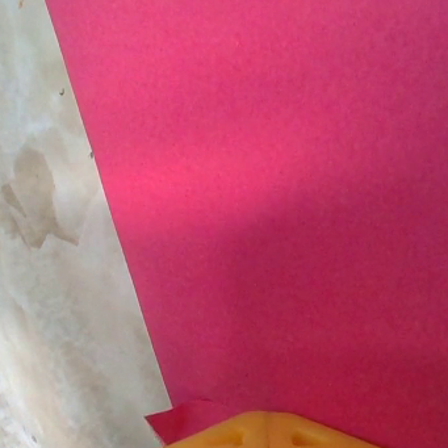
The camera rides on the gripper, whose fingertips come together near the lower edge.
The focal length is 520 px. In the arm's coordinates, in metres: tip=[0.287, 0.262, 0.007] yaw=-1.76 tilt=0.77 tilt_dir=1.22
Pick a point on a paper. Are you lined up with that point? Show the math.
Paper: at (401, 158)
Where the gripper would land if lowered vertically: (273, 437)
Error right in the picture ≈ 0.022 m
Error up in the picture ≈ 0.053 m
Picture right, in the arm's axes = (cos(yaw), sin(yaw)) = (cos(-1.76), sin(-1.76)) = (-0.188, -0.982)
Picture up, in the arm's axes = (-sin(yaw), cos(yaw)) = (0.982, -0.188)
Move = error right * picture right + error up * picture up = 0.022 * (-0.188, -0.982) + 0.053 * (0.982, -0.188) = (0.048, -0.032) m
Goal = tip + move = (0.287, 0.262) + (0.048, -0.032) = (0.335, 0.230) m
Distance to move = sqrt(0.048^2 + (-0.032)^2) = 0.058 m
Lined up (within 0.02 m)? 0.058 >= 0.02, so no
